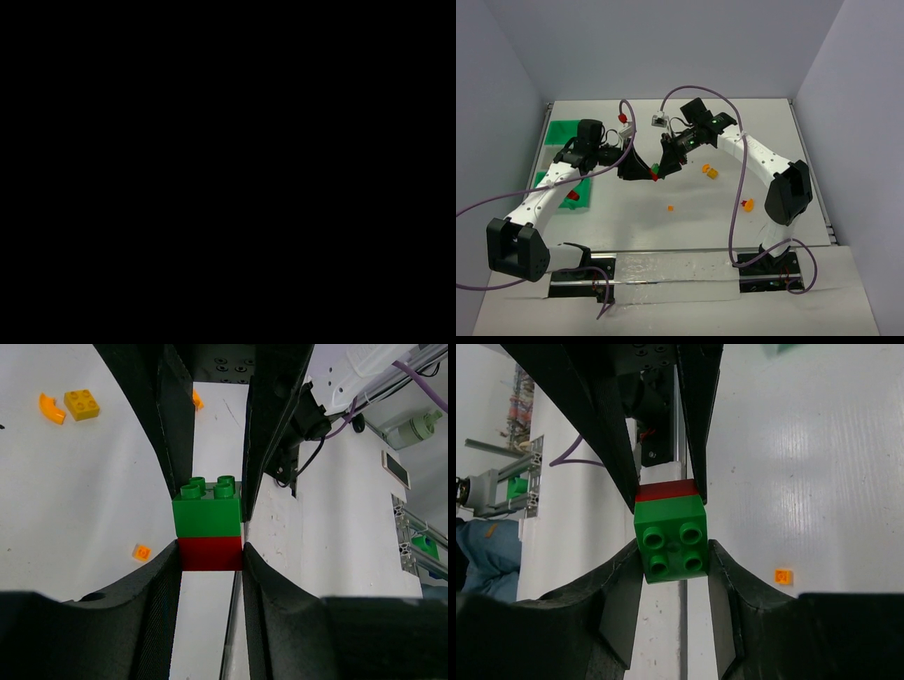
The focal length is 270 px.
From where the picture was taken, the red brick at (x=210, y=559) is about 13.6 cm away.
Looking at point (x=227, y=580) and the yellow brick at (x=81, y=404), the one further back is point (x=227, y=580).
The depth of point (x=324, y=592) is 53.8 cm.
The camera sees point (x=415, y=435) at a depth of 88.9 cm.
